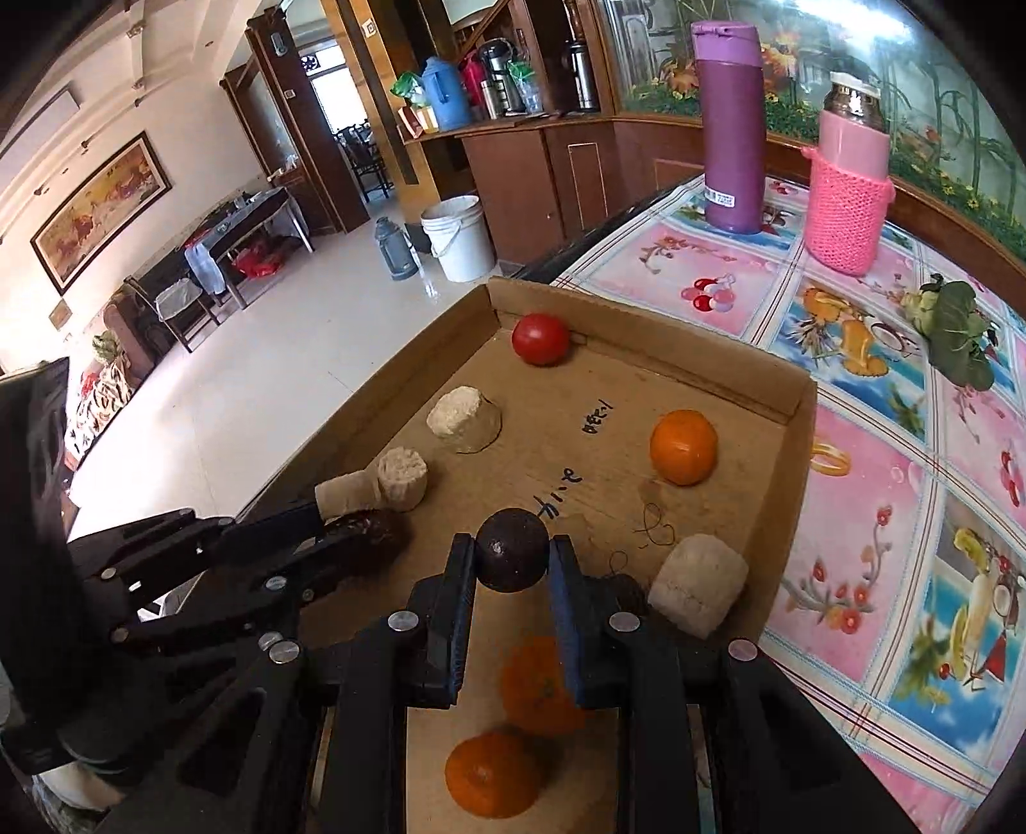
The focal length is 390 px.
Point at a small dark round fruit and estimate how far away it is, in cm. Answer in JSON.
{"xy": [511, 554], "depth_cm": 11.2}
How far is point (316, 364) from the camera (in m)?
1.73
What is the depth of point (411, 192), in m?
1.81
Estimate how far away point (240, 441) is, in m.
1.56
